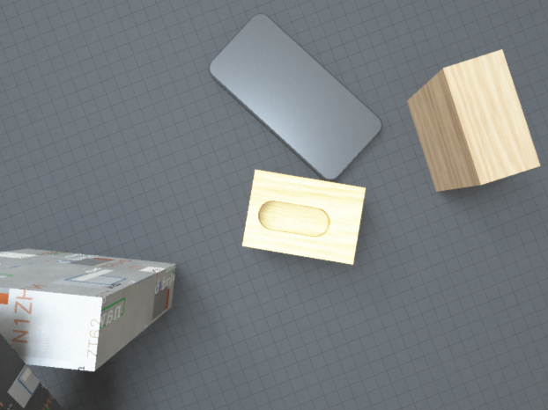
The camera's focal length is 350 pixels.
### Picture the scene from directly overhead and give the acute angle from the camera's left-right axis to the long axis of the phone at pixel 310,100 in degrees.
43 deg

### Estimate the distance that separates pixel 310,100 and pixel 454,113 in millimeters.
112 millimetres

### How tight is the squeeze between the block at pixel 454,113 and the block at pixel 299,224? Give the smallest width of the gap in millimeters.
73 millimetres

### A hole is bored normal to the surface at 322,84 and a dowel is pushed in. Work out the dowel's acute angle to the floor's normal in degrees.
0 deg

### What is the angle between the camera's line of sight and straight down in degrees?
2 deg

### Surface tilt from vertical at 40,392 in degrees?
0 deg

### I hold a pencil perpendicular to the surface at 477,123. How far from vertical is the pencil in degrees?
0 deg

